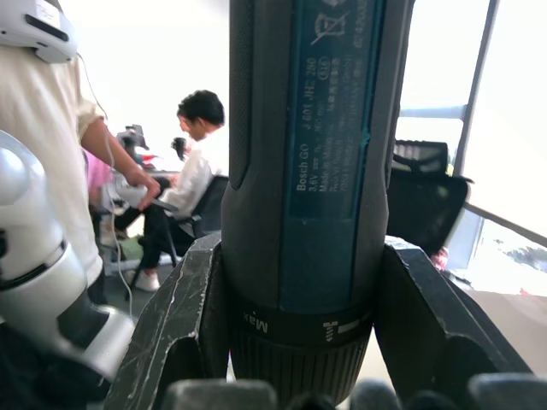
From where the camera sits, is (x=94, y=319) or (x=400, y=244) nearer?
(x=400, y=244)

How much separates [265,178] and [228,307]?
0.035m

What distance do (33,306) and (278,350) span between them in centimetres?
25.0

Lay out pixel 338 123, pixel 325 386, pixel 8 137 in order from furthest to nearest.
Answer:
pixel 8 137, pixel 325 386, pixel 338 123

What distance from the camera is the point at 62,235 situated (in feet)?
0.868

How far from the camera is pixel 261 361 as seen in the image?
3.14 inches

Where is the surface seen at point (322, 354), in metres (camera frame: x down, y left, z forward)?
(0.034, -0.011, 0.075)

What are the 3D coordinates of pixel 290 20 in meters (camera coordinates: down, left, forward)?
(-0.031, -0.003, 0.057)

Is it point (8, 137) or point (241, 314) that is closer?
point (241, 314)

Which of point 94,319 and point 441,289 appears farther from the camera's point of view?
point 94,319

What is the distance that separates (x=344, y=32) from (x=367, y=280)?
1.96 inches

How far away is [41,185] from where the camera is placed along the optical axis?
23.9 centimetres

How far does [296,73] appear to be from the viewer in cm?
5.9

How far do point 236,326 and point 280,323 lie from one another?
0.014m

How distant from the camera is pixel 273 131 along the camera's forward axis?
6.1cm

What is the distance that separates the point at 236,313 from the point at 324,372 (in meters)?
0.025

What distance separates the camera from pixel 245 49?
0.203 feet

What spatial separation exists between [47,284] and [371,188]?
0.880ft

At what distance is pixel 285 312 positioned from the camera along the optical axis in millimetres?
71

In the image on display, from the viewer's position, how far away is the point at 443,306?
6.0 centimetres

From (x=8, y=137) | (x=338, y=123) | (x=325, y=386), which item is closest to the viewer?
(x=338, y=123)

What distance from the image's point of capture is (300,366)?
0.251 ft

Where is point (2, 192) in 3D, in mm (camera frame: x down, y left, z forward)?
(-6, 174, 212)
